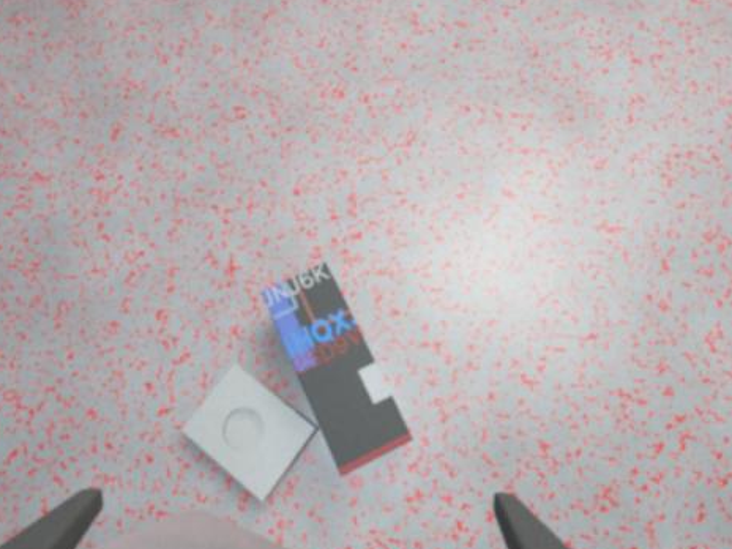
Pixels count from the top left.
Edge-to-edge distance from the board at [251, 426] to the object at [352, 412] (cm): 0.6 cm
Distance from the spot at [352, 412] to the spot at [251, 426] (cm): 7.0 cm
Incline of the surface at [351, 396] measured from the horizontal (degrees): 0 degrees
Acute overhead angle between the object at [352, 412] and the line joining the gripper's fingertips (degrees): 64 degrees
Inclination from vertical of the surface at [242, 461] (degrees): 90 degrees
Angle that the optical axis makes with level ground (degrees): 72 degrees
